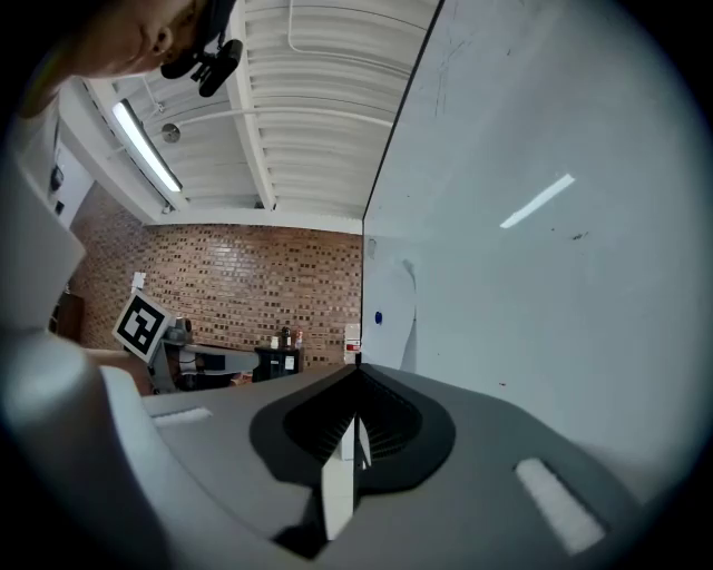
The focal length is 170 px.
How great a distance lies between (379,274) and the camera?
408 millimetres

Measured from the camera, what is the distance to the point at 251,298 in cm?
163.1

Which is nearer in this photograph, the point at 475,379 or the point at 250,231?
the point at 475,379

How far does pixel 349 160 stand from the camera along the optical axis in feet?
4.585

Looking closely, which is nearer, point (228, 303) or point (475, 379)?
point (475, 379)

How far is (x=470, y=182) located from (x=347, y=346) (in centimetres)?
167.5

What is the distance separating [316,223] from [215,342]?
1.785 meters

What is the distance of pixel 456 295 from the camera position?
13.7cm

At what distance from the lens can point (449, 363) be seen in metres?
0.137

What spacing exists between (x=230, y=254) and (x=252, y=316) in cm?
80.6

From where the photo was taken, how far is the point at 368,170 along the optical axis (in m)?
1.495

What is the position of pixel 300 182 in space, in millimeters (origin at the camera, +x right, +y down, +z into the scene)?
(-636, -1110, 1639)

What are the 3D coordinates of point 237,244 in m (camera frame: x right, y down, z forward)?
(-1.438, -0.461, 1.743)

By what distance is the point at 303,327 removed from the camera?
166.0cm

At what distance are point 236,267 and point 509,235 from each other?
85.86 inches

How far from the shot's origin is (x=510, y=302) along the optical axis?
83 mm

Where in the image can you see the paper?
(400,317)

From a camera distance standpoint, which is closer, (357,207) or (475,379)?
(475,379)
